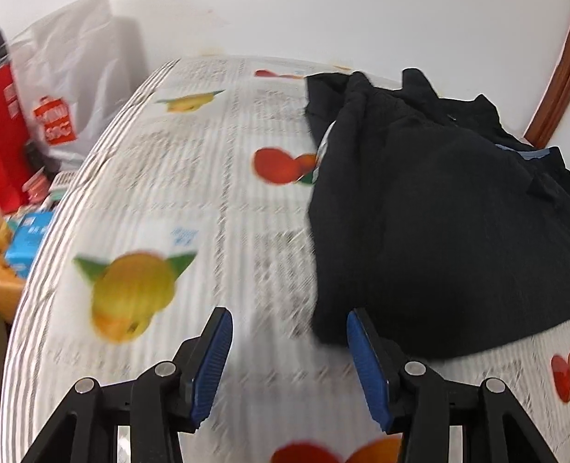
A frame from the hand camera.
Give me the range from the camera to the table @ (202, 197). In inches, please.

About 8.1in.

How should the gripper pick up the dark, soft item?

Pinch a raised fold or an edge gently and lift slowly so it doesn't snag or drag.

Estimate the distance from the camera to the spot at pixel (378, 441). In inches, please.

Depth: 4.4in.

Give me the depth of the spot at pixel (187, 138). In inches, please.

Maybe 9.8in.

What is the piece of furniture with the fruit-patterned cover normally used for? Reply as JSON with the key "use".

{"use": "holding things on a flat surface"}

Is the spot at pixel (225, 230) nearer to the camera than the spot at pixel (302, 418), or the other way round?

The spot at pixel (302, 418) is closer to the camera.

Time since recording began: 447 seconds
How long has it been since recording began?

It has been 447 seconds since recording began.

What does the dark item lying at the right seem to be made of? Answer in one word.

Fabric

